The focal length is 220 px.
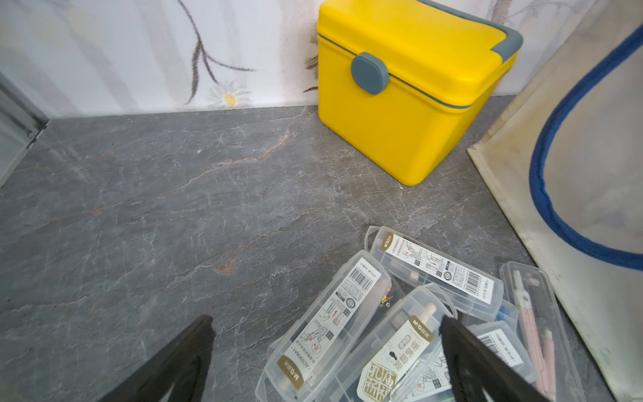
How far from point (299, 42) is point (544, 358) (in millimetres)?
475

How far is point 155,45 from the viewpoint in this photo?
33.3 cm

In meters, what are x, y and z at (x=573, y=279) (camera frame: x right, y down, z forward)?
(0.252, 0.078, 0.230)

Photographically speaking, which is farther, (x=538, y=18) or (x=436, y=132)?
(x=538, y=18)

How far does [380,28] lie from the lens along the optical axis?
8.92 inches

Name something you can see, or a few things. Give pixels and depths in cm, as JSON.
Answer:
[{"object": "bag", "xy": [591, 139], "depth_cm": 20.1}]

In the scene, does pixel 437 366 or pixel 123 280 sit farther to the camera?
pixel 123 280

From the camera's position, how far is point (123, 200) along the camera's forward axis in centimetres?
27.6

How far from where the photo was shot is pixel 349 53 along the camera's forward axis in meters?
0.257

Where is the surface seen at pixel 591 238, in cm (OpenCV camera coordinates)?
(25.1, 3.5, 21.2)

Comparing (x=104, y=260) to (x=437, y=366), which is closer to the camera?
(x=437, y=366)

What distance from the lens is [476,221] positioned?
0.941 feet

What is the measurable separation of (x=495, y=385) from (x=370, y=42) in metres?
0.262

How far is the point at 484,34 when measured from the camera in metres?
0.230

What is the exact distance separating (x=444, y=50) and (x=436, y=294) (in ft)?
0.697

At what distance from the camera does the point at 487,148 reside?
33.0 centimetres

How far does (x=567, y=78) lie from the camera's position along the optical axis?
0.747 ft

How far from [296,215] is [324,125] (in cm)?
16.6
